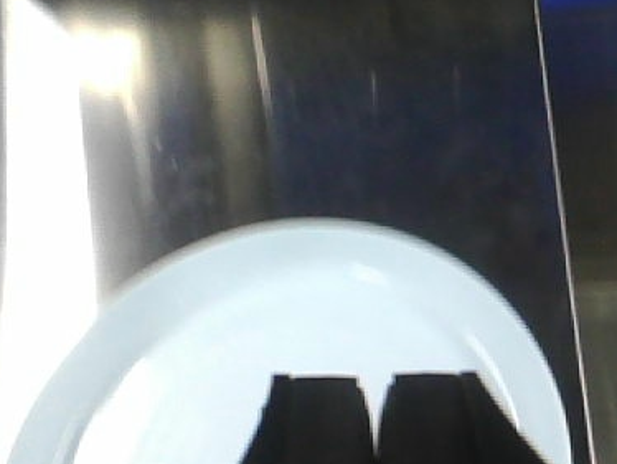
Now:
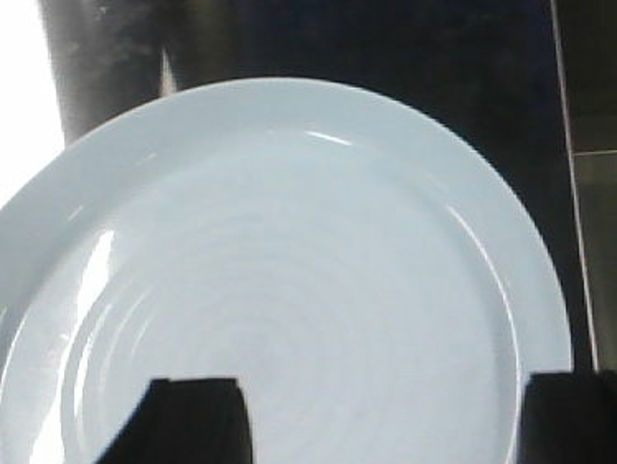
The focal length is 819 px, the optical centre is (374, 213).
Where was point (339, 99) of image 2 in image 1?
[373, 242]
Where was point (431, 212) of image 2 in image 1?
[451, 341]
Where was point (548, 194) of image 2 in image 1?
[553, 328]
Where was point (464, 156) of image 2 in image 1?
[479, 293]
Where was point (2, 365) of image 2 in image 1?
out of view
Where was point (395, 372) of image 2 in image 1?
out of view
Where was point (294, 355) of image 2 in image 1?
out of view
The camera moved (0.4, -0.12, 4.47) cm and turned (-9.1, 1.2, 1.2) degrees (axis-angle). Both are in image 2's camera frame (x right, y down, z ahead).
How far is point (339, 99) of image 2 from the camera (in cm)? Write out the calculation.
Match in image 1: (373, 242)
Lens distortion: small
Without the rotation = (373, 242) rotated by (9.1, -1.2, -1.2) degrees = (355, 112)
Disparity in x = 355 − 339 = 16 px
Pixels from centre = 355 − 374 = -19 px
Depth = (focal length × move right − pixels from centre × move ahead) ÷ disparity = (819 × 0.4 − (-19) × 4.47) ÷ 16 = (327.6 − (-84.93)) ÷ 16 = 412.53 ÷ 16 = 25.8 cm
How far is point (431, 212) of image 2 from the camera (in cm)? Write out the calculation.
Match in image 1: (451, 341)
Lens distortion: small
Without the rotation = (451, 341) rotated by (9.1, -1.2, -1.2) degrees = (434, 208)
Disparity in y = 208 − 212 = -4 px, too small to triangulate
Estimated depth ≈ 25.4 cm
